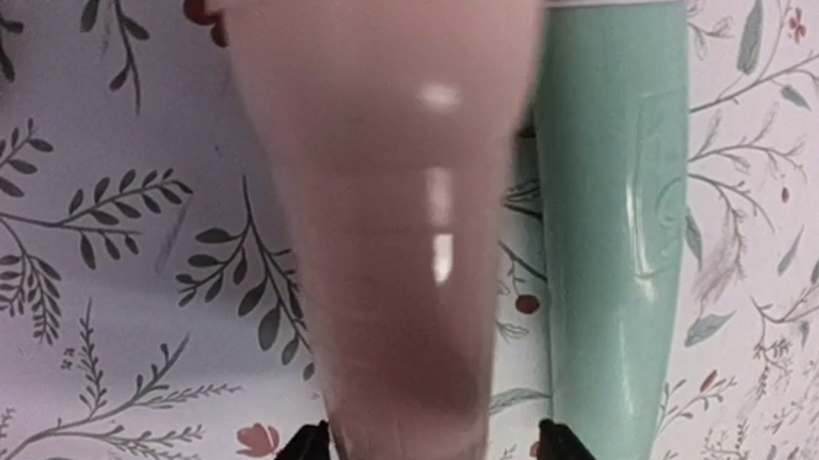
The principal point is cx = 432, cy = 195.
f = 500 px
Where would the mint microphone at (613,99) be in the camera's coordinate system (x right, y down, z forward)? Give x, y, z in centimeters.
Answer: [3.2, -1.7, 8.3]
